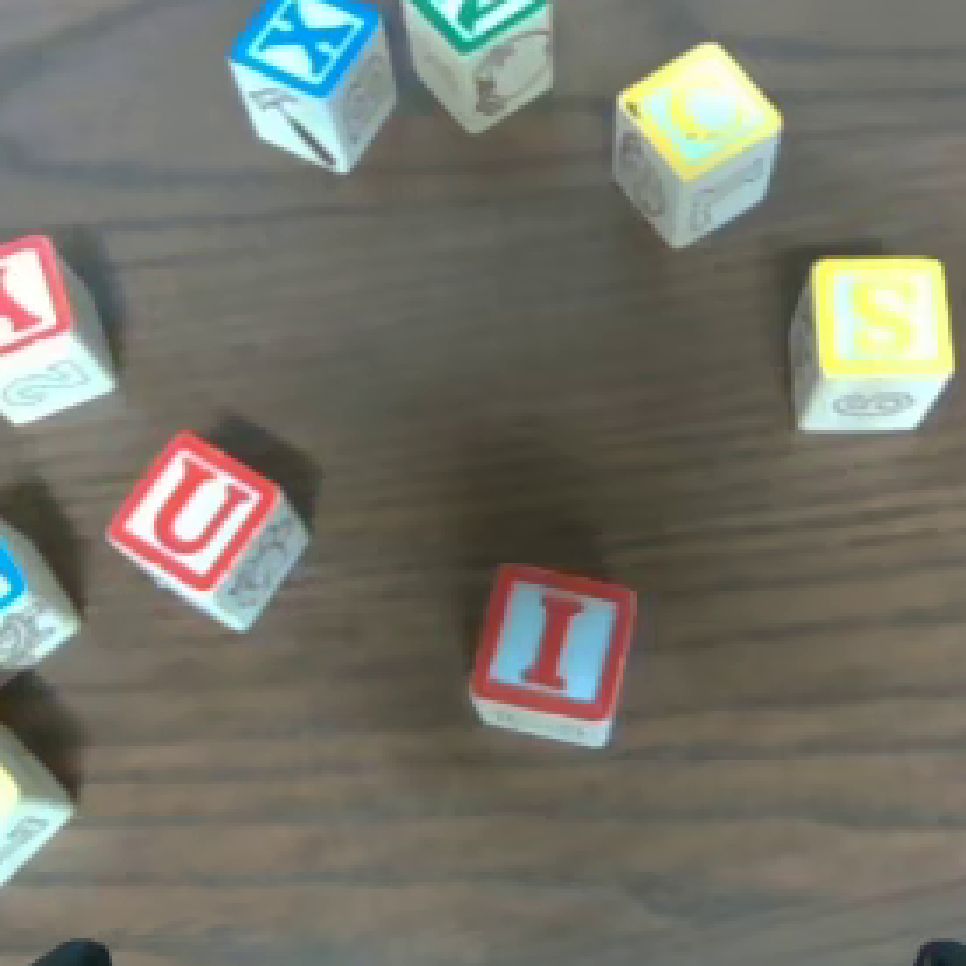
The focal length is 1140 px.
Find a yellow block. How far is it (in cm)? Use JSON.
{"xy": [694, 103], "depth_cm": 27.3}
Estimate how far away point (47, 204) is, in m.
0.31
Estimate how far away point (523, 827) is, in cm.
25.8
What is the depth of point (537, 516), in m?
0.28
